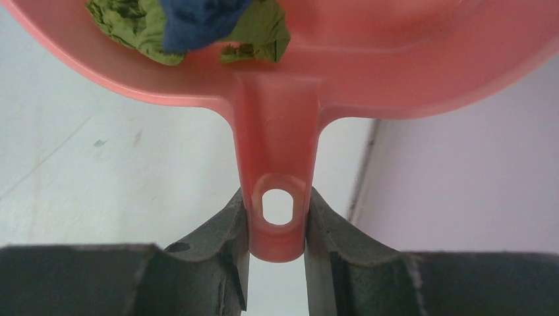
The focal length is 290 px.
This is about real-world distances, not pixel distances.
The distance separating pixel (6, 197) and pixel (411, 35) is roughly 474 millimeters.
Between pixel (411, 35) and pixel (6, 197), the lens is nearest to pixel (411, 35).
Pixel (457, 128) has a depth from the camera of 402 millimeters.
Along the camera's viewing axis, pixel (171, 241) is 404 millimeters out.
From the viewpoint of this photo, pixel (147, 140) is 373 millimeters away.
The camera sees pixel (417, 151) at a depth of 397 millimeters.
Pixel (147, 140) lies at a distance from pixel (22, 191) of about 166 millimeters.
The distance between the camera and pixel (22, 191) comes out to 355 millimeters.
